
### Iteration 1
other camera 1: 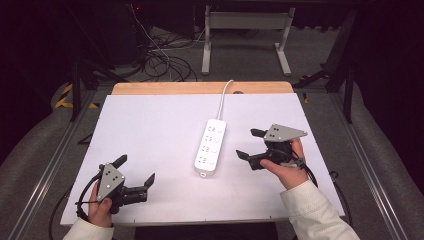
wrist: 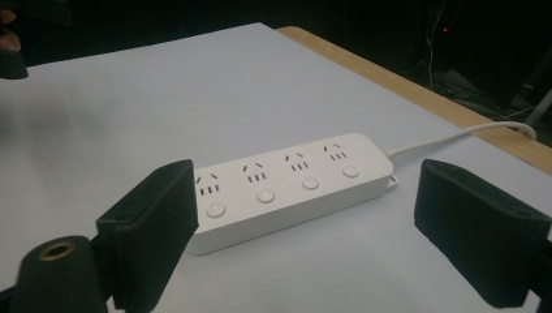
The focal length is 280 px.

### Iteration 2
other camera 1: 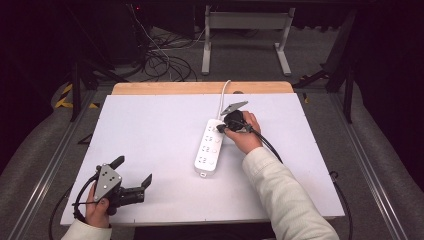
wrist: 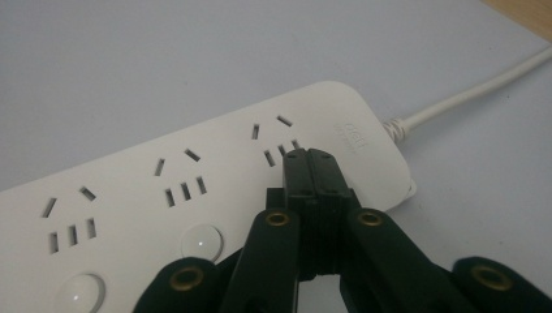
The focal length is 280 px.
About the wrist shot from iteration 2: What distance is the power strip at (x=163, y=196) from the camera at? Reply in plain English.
The camera is separated from the power strip at (x=163, y=196) by 109 millimeters.
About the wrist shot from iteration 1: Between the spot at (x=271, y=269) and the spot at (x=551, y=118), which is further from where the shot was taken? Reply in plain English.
In terms of distance to the camera, between the spot at (x=551, y=118) and the spot at (x=271, y=269) the larger belongs to the spot at (x=551, y=118).
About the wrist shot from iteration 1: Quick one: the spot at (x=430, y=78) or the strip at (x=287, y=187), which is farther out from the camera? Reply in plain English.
Depth comparison of the strip at (x=287, y=187) and the spot at (x=430, y=78): the farther is the spot at (x=430, y=78).
